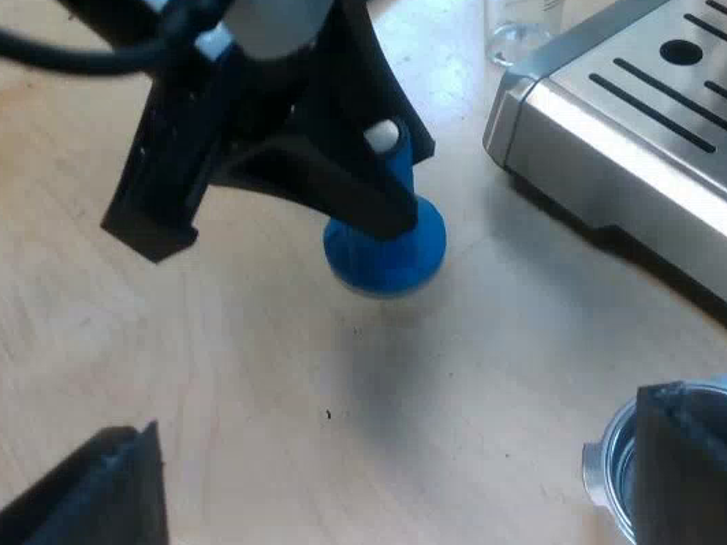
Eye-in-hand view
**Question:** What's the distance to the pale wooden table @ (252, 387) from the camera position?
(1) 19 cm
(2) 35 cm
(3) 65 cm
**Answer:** 2

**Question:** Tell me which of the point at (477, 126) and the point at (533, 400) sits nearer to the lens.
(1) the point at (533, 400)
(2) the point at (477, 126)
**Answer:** 1

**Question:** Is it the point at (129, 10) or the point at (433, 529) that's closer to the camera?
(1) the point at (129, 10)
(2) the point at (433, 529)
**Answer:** 1

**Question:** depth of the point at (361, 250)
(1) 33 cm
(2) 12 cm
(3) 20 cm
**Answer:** 1

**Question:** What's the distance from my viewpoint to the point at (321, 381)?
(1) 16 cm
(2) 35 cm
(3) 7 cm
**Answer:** 2

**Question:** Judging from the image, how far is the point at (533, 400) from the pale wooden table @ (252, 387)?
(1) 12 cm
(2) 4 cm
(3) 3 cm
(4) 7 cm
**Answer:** 1

